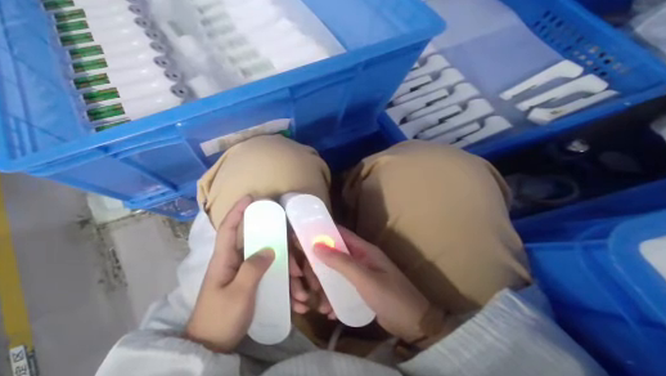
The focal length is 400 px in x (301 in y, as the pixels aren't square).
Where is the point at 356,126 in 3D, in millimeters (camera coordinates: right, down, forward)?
(33, -117, 595)

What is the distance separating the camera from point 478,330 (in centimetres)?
33.9

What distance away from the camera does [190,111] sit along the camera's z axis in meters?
0.30

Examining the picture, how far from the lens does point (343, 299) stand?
36.1cm

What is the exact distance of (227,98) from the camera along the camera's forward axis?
30.9 centimetres

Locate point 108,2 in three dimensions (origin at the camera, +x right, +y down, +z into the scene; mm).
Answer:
(-342, -379, 512)

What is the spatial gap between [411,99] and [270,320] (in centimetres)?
54.5

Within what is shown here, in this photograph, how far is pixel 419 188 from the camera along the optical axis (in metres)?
0.43

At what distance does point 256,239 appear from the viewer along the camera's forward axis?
1.161ft

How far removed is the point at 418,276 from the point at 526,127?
0.46 metres

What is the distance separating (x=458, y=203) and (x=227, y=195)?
21.5cm

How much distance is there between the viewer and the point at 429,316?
35.3 cm

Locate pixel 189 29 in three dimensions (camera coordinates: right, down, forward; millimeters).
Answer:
(-218, -326, 557)

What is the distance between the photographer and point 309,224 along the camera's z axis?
1.205 ft

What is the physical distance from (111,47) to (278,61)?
249 mm

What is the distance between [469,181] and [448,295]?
0.434 ft

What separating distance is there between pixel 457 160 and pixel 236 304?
271 mm

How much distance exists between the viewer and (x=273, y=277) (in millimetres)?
349
